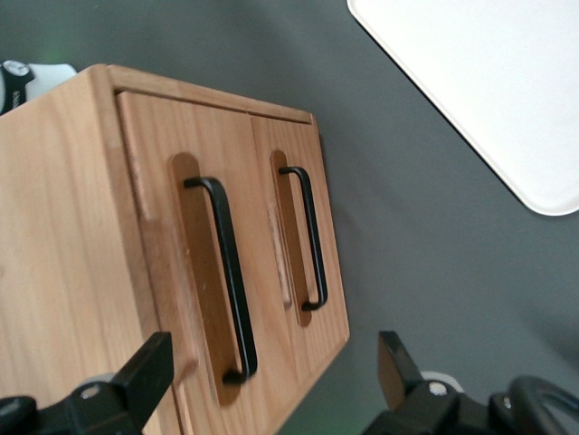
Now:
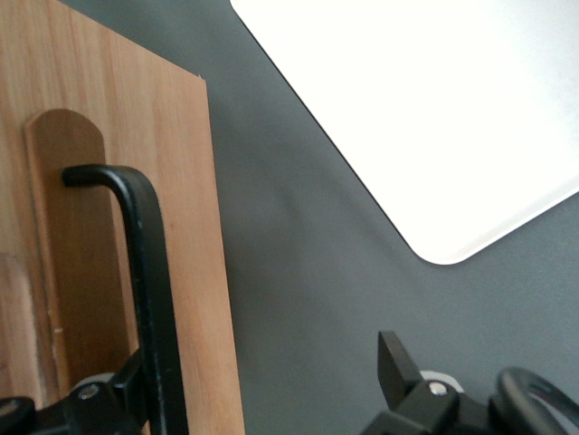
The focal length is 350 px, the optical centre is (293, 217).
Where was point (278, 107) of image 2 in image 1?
[394, 91]
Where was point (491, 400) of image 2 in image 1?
on the gripper
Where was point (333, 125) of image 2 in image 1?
[446, 102]
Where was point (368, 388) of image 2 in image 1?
[483, 326]
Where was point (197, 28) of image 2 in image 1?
[318, 31]
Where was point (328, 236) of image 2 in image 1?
[443, 198]
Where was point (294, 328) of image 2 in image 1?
[413, 278]
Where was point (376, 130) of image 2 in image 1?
[487, 102]
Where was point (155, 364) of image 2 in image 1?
on the gripper
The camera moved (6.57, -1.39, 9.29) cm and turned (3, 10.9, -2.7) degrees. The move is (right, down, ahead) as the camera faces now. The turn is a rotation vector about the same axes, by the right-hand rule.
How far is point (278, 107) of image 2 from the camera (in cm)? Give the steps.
Match in image 1: (394, 91)
Lens distortion: small
With the camera's turn undone = (394, 91) rotated by (-3, -10.9, 2.7) degrees = (329, 119)
Disparity in x = 329 − 278 = 51 px
Pixels from centre = 329 − 293 = 36 px
Depth = (focal length × move right − pixels from centre × move ahead) ÷ disparity = (350 × 6.57 − 36 × 9.29) ÷ 51 = (2299.5 − 334.44) ÷ 51 = 1965.06 ÷ 51 = 38.5 cm
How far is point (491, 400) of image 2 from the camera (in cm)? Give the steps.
Match in image 1: it moves with the camera, so can't triangulate
Depth by eye ≈ 9.2 cm
